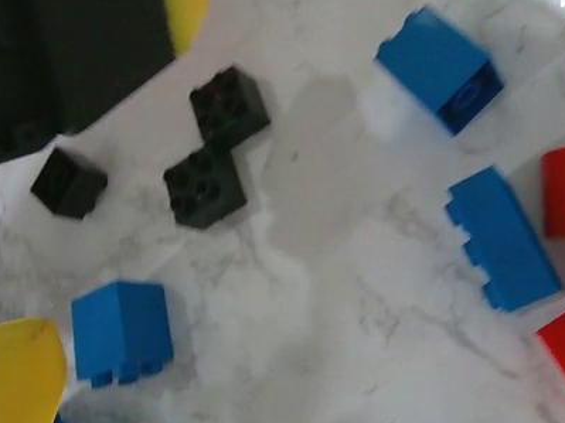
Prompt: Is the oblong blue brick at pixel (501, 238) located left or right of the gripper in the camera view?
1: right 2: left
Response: 1: right

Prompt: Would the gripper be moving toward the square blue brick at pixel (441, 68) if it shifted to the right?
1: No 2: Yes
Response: 2: Yes

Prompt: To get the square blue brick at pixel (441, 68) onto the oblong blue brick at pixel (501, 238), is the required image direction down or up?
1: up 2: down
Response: 2: down

